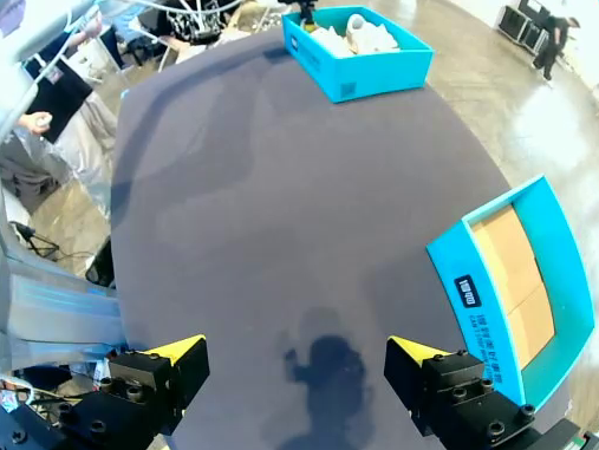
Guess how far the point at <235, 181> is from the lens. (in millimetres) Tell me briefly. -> The depth of the point at <235, 181> is 512 mm.
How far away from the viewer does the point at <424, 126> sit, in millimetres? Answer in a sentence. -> From the lens, the point at <424, 126> is about 537 mm away.
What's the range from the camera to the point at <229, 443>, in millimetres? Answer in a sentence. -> From where the picture was taken, the point at <229, 443> is about 316 mm away.
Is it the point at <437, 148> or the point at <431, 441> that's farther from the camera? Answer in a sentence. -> From the camera's viewpoint, the farther of the point at <437, 148> and the point at <431, 441> is the point at <437, 148>.
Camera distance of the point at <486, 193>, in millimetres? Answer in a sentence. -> Along the camera's viewing axis, the point at <486, 193> is 462 mm out.
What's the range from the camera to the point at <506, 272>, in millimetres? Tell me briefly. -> The point at <506, 272> is at a depth of 385 mm.
